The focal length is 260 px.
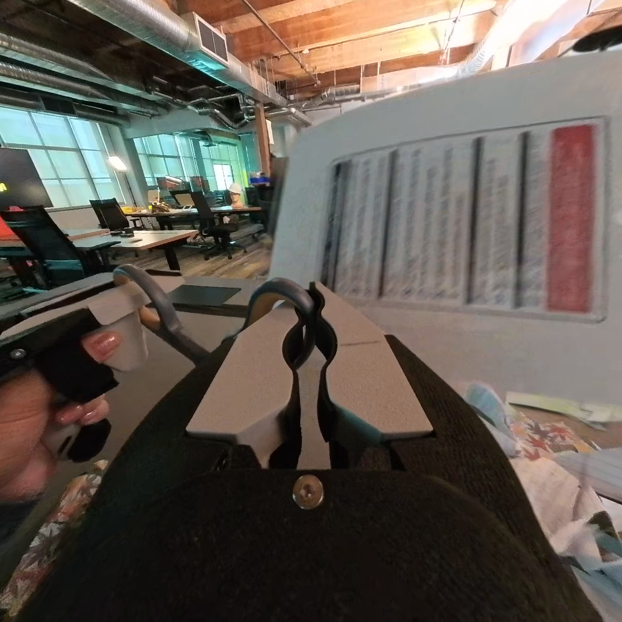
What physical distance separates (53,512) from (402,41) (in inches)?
283.47

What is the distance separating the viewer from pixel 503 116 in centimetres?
13.8

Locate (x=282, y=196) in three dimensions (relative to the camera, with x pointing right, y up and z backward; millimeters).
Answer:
(-23, 89, -204)

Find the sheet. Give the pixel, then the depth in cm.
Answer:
(437, 353), 14.9 cm

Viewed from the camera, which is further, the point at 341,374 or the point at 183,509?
the point at 341,374

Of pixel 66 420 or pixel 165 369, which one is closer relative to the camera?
pixel 66 420

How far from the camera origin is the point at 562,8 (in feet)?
10.924

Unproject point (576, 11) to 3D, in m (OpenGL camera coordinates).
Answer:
(3.000, 3.385, -2.953)

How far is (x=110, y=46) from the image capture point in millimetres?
4115

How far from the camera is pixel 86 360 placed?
163 mm

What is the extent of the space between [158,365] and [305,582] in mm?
384

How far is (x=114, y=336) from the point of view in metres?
0.175

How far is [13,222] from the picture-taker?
184.6cm

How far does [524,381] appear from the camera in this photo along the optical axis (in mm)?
135

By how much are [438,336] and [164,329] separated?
0.175m

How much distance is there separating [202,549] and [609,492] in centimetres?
27.5

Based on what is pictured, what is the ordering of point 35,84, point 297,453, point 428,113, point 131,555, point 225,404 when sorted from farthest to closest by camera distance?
point 35,84
point 297,453
point 428,113
point 225,404
point 131,555

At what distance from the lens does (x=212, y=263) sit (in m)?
4.036
